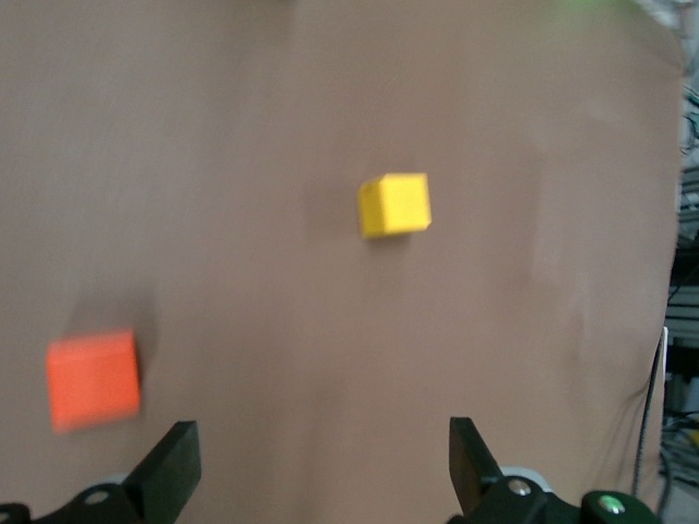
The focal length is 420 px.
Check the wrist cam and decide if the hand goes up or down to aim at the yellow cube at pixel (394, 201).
Up.
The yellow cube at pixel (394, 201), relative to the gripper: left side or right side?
Right.
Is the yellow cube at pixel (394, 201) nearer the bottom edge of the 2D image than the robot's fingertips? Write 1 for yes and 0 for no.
0.
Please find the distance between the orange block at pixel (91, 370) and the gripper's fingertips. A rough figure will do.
8 inches.
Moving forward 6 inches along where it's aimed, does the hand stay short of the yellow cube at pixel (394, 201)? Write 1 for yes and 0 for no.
1
